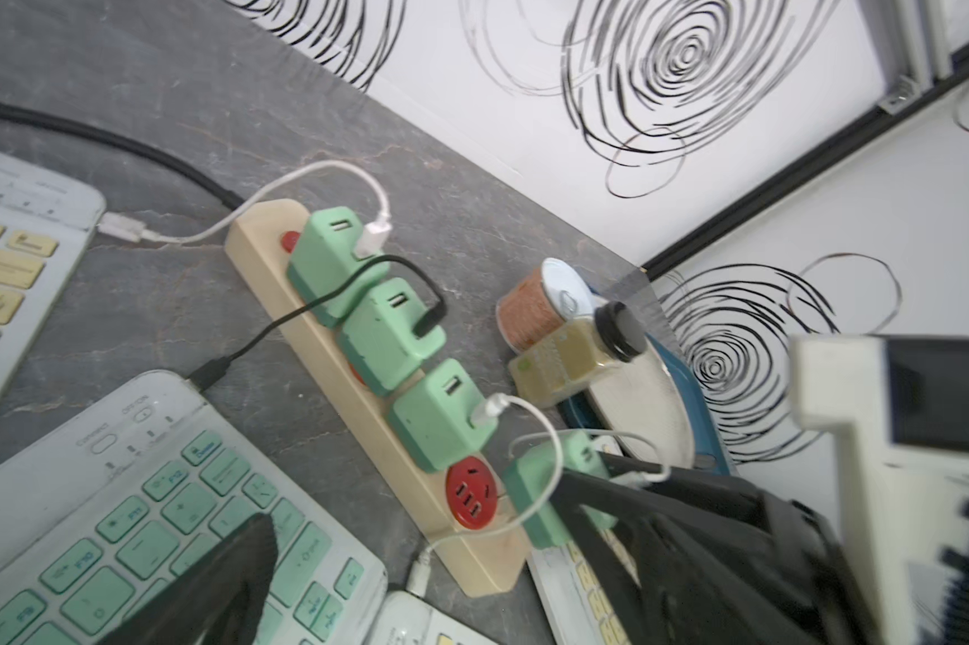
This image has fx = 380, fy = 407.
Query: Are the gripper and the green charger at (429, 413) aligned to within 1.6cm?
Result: nope
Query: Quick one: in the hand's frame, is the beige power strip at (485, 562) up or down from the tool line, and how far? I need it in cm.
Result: down 11.2cm
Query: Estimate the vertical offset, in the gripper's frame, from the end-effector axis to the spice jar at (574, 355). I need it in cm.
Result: down 6.4cm
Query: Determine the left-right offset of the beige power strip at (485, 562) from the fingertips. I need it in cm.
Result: right 1.5cm
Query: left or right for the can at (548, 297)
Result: right
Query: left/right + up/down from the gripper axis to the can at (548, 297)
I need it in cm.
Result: right 7.7cm, down 4.4cm
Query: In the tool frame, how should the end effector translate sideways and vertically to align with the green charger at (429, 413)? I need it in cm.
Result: left 1.3cm, down 3.0cm
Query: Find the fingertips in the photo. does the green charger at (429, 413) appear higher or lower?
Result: higher
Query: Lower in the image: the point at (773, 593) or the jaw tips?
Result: the point at (773, 593)
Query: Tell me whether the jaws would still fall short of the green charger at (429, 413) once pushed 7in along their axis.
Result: nope
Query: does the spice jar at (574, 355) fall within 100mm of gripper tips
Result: nope
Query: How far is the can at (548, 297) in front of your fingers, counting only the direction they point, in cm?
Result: 22.7cm
